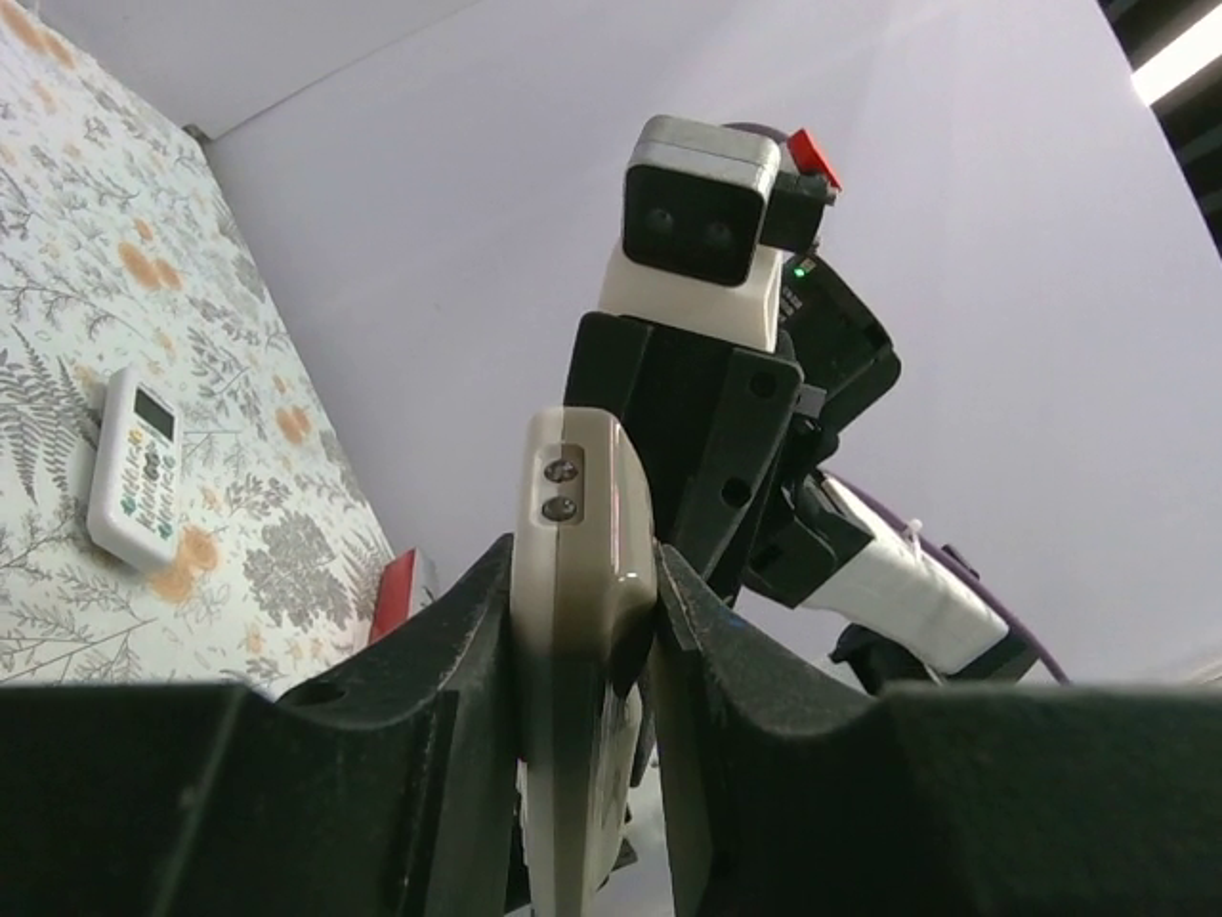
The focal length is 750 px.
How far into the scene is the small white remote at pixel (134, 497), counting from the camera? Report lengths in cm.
38.7
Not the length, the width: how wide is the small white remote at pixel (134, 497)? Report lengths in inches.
1.8
